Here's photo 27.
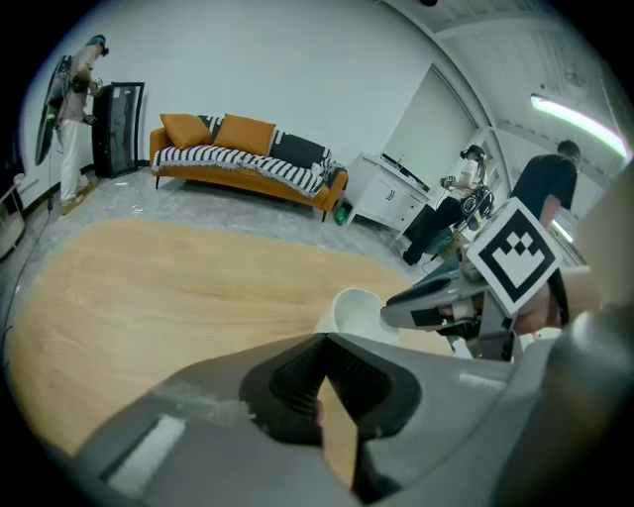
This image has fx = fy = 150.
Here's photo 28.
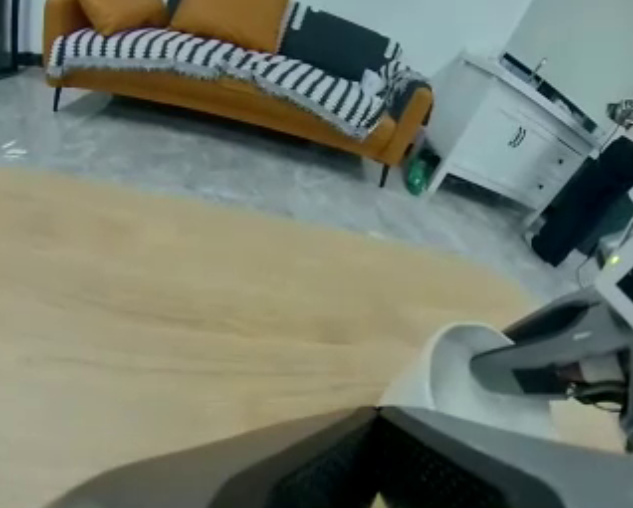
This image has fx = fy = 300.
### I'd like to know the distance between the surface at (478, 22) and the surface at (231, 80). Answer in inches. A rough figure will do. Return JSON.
{"answer_in": 56}

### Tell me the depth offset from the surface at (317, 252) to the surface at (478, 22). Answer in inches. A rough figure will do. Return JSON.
{"answer_in": 39}

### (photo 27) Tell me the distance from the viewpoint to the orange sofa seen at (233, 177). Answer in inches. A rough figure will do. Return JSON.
{"answer_in": 38}

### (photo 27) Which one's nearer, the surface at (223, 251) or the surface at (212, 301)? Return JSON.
{"answer": "surface at (212, 301)"}

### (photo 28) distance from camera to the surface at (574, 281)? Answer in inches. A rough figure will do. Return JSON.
{"answer_in": 58}

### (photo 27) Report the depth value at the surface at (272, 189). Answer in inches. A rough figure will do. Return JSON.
{"answer_in": 43}

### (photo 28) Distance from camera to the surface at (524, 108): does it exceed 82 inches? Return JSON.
{"answer": false}

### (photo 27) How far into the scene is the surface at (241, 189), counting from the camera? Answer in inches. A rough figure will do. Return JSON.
{"answer_in": 52}

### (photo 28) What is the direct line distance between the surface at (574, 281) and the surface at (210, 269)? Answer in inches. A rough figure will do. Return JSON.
{"answer_in": 82}

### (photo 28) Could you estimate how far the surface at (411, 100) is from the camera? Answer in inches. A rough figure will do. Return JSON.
{"answer_in": 44}

